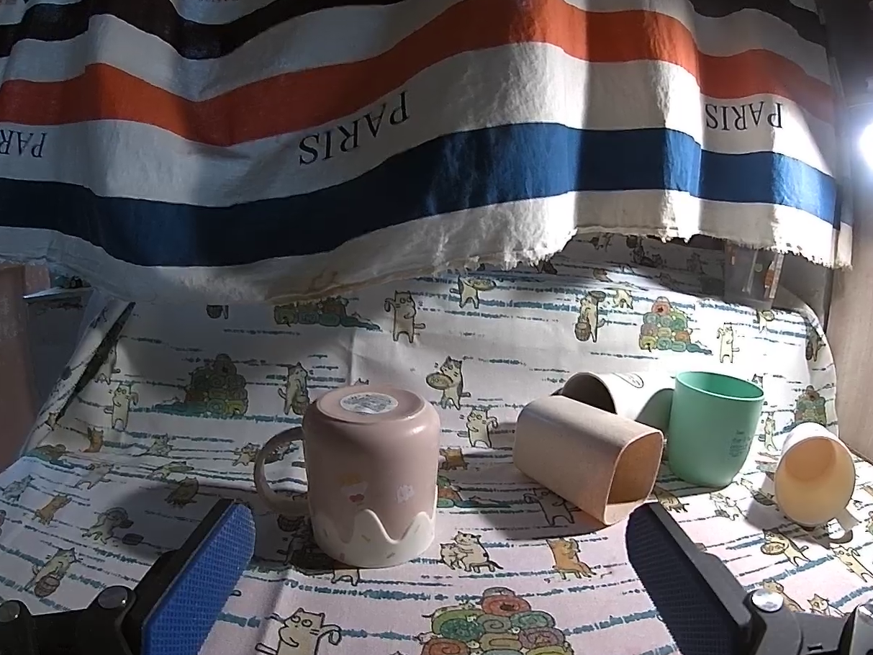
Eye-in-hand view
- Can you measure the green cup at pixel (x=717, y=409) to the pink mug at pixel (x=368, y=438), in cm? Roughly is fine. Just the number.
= 28
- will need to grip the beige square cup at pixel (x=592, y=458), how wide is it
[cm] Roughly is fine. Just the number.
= 7
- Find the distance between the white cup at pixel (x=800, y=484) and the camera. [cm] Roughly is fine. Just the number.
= 26
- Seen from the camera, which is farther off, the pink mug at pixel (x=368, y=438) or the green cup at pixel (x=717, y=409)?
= green cup
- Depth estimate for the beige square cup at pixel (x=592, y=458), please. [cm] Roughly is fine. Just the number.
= 29
